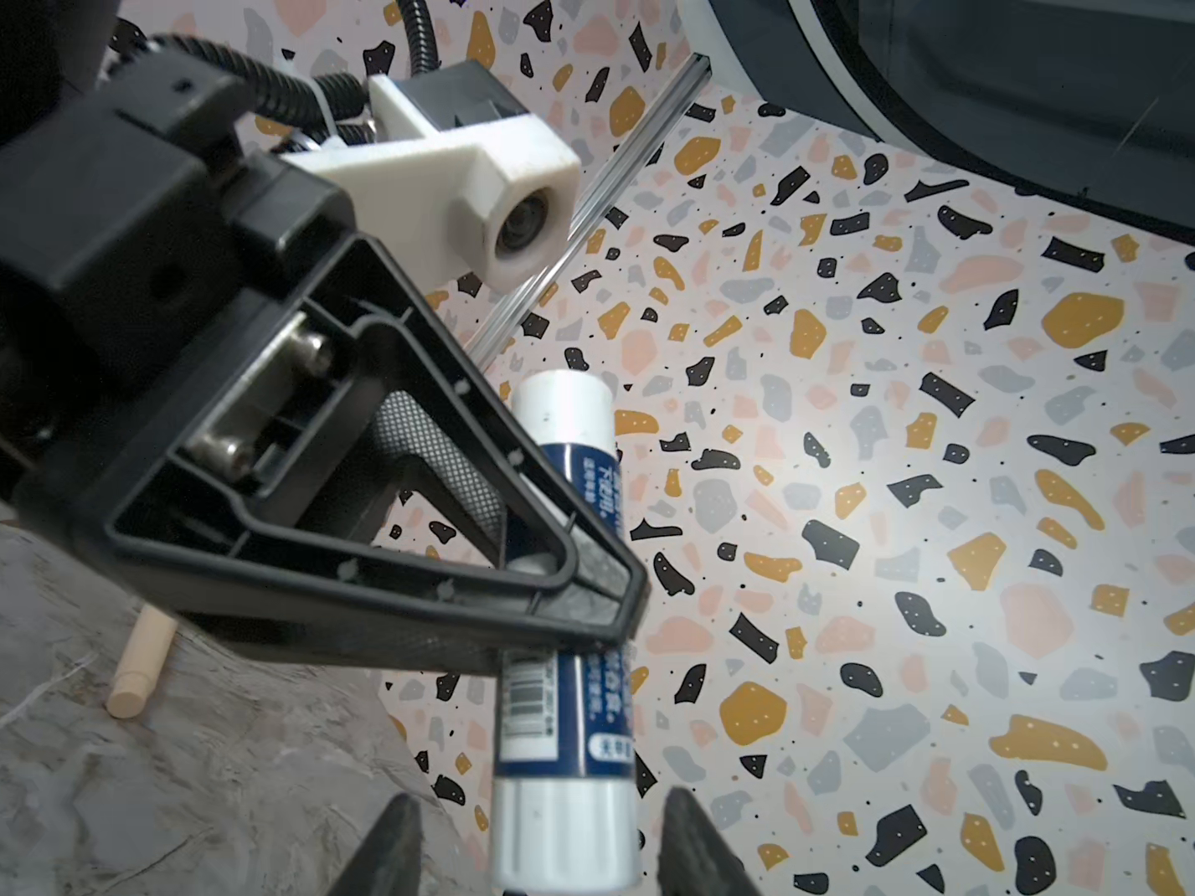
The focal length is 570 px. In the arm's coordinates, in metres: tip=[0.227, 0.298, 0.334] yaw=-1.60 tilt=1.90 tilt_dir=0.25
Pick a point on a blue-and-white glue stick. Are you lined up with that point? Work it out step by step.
Blue-and-white glue stick: pixel (564, 831)
Where the gripper would land if it went straight down: (536, 819)
Error right in the image ≈ 0.002 m
Error up in the image ≈ -0.008 m
Image right, in the arm's axes = (cos(yaw), sin(yaw)) = (cos(-1.60), sin(-1.60)) = (-0.029, -1.000)
Image up, in the arm's axes = (-sin(yaw), cos(yaw)) = (1.000, -0.029)
Move = error right · image right + error up · image up = 0.002 · (-0.029, -1.000) + (-0.008) · (1.000, -0.029) = (-0.008, -0.002) m
Target = tip + move = (0.227, 0.298) + (-0.008, -0.002) = (0.219, 0.296) m
Length of the move = √((-0.008)² + (-0.002)²) = 0.008 m
Lined up (within 0.02 m)? 0.008 < 0.02, so yes
